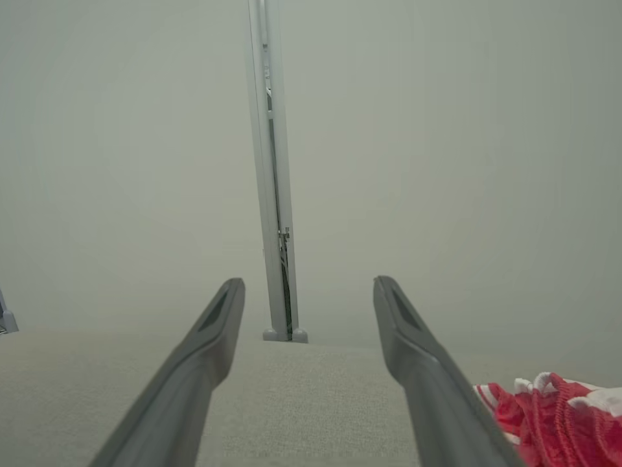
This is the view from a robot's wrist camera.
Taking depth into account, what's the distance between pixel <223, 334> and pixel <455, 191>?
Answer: 65.7 cm
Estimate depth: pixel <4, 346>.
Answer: 51.5 cm
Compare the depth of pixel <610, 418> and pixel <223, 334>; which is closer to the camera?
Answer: pixel <223, 334>
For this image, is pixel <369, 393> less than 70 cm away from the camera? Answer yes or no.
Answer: yes
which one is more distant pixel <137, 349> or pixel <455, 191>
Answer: pixel <455, 191>
